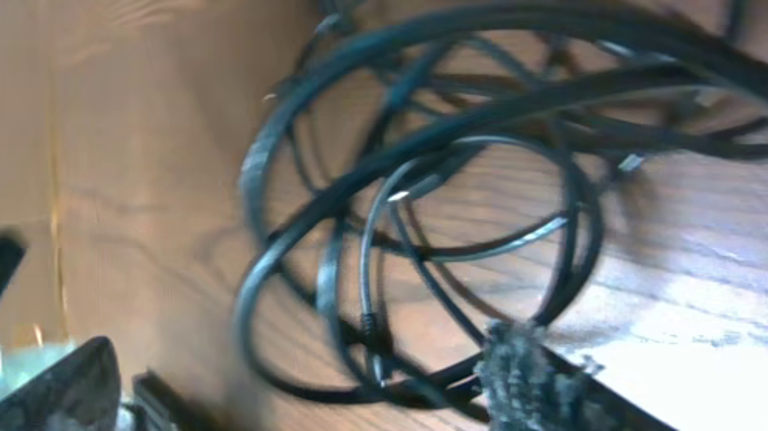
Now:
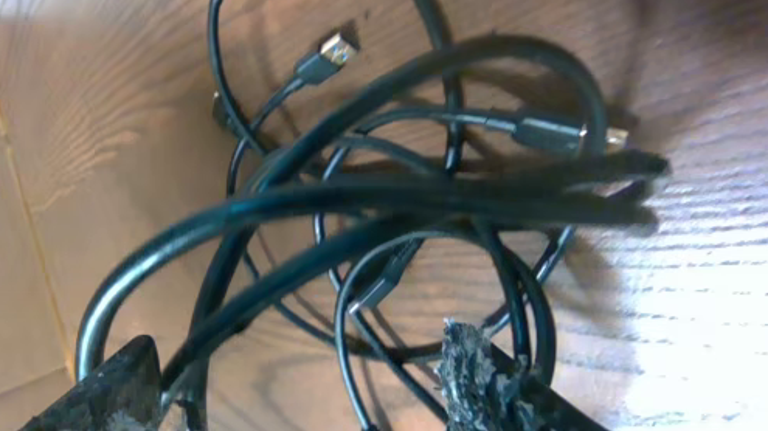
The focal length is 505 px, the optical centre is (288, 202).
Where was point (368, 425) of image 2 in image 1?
[368, 314]
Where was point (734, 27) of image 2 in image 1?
out of view
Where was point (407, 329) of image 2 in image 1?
[437, 230]
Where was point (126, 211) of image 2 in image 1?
[166, 78]
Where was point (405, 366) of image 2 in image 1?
[426, 264]
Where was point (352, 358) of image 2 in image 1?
[371, 251]
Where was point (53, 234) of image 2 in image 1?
[73, 90]
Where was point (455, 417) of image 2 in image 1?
on the gripper
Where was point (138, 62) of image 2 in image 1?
out of view
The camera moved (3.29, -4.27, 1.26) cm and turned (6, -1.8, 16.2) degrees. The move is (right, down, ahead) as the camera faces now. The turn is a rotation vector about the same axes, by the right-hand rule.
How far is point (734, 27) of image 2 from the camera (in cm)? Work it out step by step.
Same point in image 1: out of view, so can't triangulate
Estimated depth: about 12.8 cm
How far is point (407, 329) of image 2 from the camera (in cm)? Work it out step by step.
Same point in image 1: (437, 230)
Lens distortion: small
With the camera's turn undone = (437, 230) rotated by (-6, 1.8, -16.2) degrees = (465, 237)
Disparity in y = 237 - 329 = -92 px
Pixels from centre = 237 - 202 = 35 px
Depth = (focal length * move down - pixels from centre * move ahead) / disparity = (505 * (-4.27) - 35 * 1.26) / (-92) = (-2156.35 - 44.1) / (-92) = -2200.45 / (-92) = 23.9 cm
